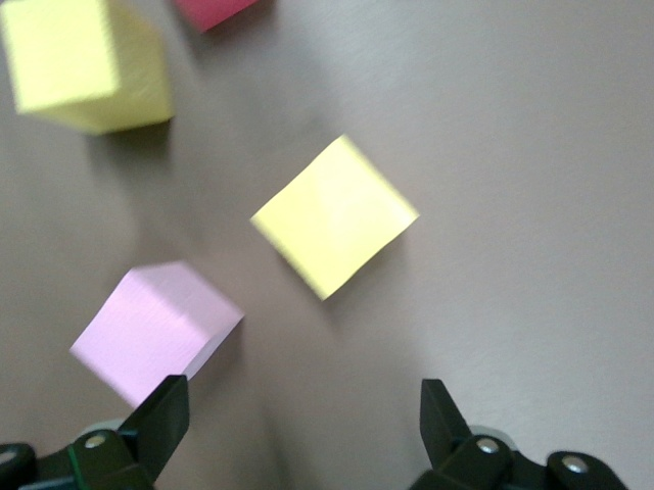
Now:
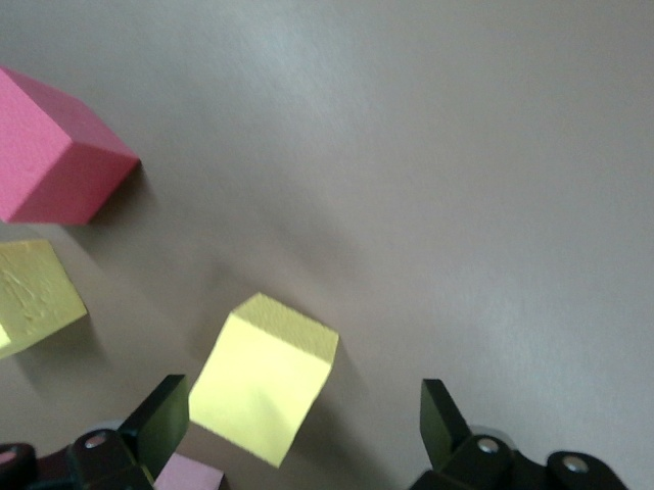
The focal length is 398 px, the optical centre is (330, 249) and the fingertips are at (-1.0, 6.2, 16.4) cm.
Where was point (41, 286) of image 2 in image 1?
[147, 68]
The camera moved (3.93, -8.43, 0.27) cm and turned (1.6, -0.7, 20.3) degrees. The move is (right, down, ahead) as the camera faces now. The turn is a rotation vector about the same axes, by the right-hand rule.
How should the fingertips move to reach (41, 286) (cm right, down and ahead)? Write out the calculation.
Match in image 1: (147, 68)
Lens distortion: small
With the camera's turn undone = (147, 68) rotated by (-1.6, 0.7, -20.3) degrees = (106, 154)
Parallax in y = 154 - 286 = -132 px
Pixels from centre = 154 - 249 = -95 px
Depth = (focal length × move down - pixels from centre × move ahead) / parallax = (398 × (-8.43) - (-95) × 0.27) / (-132) = (-3355.14 - (-25.65)) / (-132) = -3329.49 / (-132) = 25.2 cm
Right of the camera ≈ -18.6 cm
Down from the camera ≈ 2.4 cm
Offset = (right, down, depth) - fingertips = (-18.6, 2.4, 25.2) - (-1.0, 6.2, 16.4) = (-17.6, -3.8, 8.8) cm
Would the fingertips close on that exact spot? no
